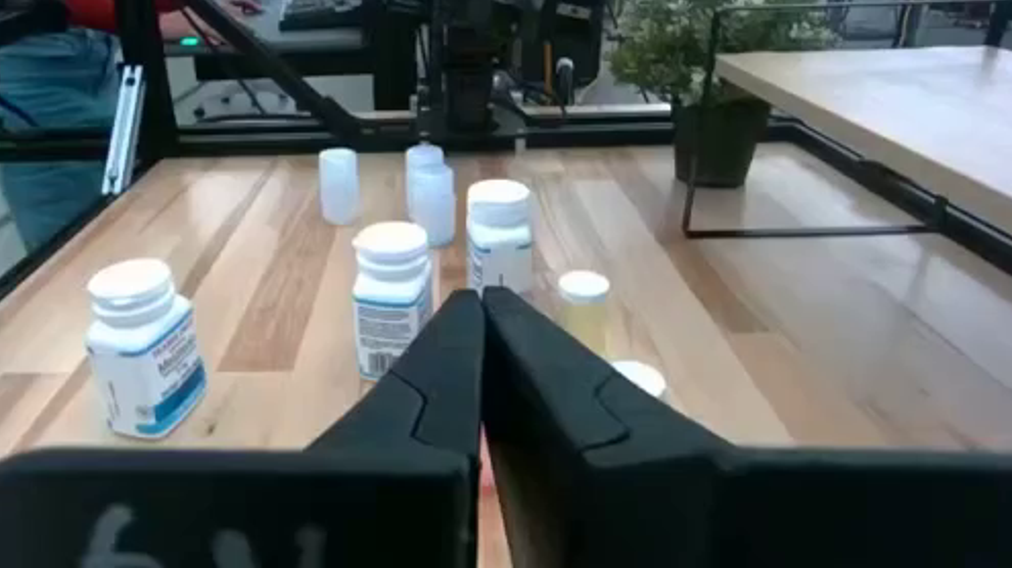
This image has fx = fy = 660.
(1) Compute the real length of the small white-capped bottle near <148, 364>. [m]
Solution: 0.092 m
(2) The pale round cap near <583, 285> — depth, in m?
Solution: 0.358 m
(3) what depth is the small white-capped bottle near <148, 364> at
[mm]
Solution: 333 mm
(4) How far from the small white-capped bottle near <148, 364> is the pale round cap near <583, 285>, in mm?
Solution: 230 mm
